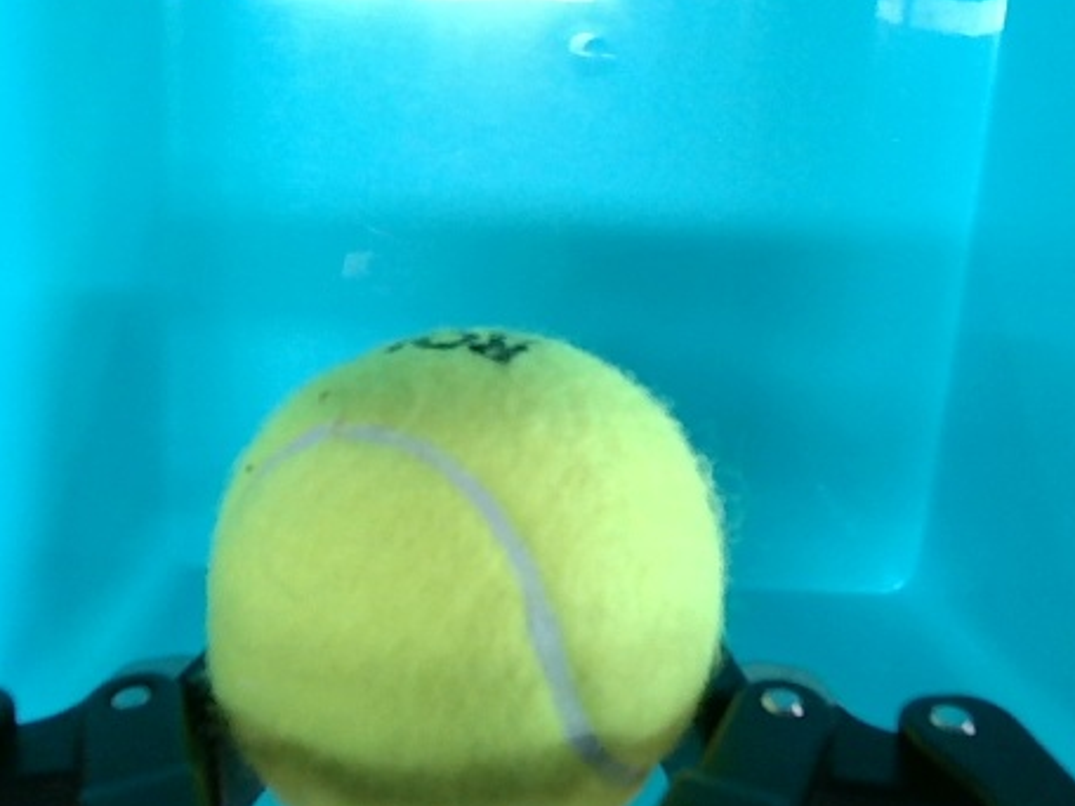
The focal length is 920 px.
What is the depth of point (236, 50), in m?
0.230
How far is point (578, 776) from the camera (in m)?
0.104
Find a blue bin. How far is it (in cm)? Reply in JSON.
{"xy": [823, 62], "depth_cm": 24.3}
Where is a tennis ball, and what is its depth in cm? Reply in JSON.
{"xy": [467, 550], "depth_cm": 10.2}
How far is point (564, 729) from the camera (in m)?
0.101
